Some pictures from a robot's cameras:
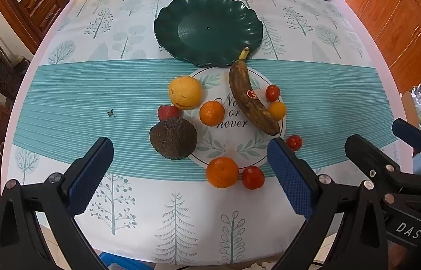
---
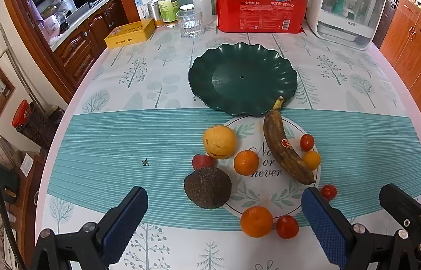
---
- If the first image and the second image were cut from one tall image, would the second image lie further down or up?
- Up.
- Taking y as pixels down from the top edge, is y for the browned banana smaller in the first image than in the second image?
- Yes.
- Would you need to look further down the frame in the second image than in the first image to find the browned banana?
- Yes.
